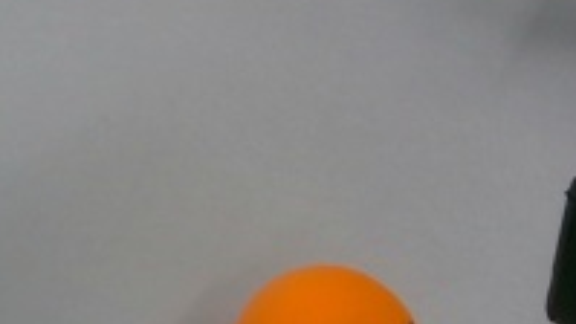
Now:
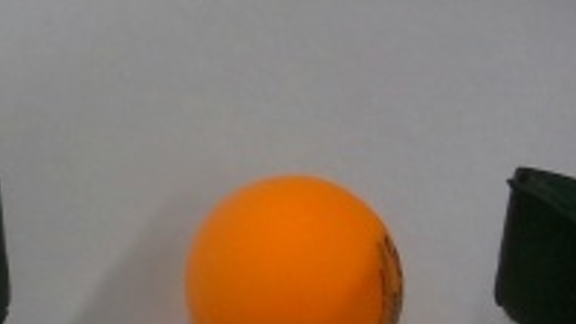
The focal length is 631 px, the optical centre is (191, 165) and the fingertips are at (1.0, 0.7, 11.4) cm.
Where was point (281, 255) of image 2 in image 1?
out of view
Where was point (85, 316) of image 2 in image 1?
out of view
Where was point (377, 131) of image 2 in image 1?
[403, 228]
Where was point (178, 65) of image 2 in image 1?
[217, 161]
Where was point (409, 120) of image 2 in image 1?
[433, 218]
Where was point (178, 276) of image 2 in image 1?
out of view
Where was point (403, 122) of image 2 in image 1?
[428, 221]
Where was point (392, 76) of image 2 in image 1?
[417, 177]
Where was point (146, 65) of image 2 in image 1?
[187, 160]
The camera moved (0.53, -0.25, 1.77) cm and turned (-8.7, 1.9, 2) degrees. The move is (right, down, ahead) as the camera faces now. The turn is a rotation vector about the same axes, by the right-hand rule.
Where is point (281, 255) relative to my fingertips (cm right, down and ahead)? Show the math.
Same point in image 1: out of view, so can't triangulate
Estimated depth: about 10.7 cm
Right of the camera = (x - centre x) * depth / focal length = (281 - 191) * 10.7 / 631 = 1.5 cm
Down from the camera = (y - centre y) * depth / focal length = (255 - 165) * 10.7 / 631 = 1.5 cm
Offset = (right, down, depth) - fingertips = (1.5, 1.5, 10.7) - (1.0, 0.7, 11.4) = (0.5, 0.8, -0.7) cm
Between the fingers? yes
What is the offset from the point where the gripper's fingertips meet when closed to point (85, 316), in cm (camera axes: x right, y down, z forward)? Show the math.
Same point in image 1: out of view, so can't triangulate
Estimated depth: about 13.3 cm
Right of the camera = (x - centre x) * depth / focal length = (85 - 191) * 13.3 / 631 = -2.2 cm
Down from the camera = (y - centre y) * depth / focal length = (316 - 165) * 13.3 / 631 = 3.2 cm
Offset = (right, down, depth) - fingertips = (-2.2, 3.2, 13.3) - (1.0, 0.7, 11.4) = (-3.2, 2.5, 1.9) cm
Between the fingers? no
